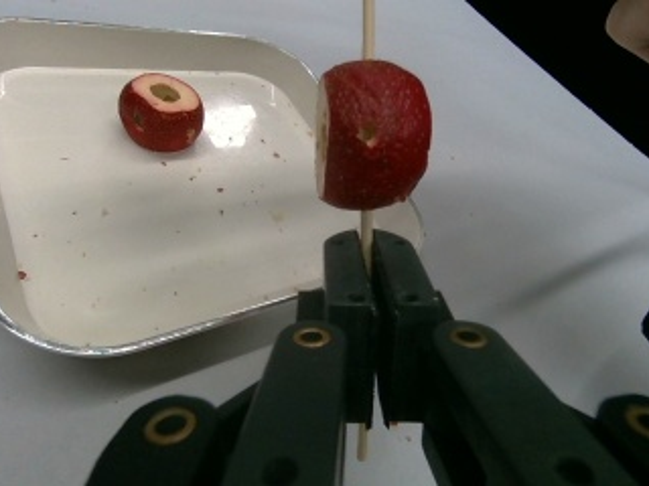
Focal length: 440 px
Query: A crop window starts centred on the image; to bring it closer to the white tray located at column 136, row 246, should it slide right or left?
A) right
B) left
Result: B
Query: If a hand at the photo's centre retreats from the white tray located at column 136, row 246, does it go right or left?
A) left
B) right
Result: B
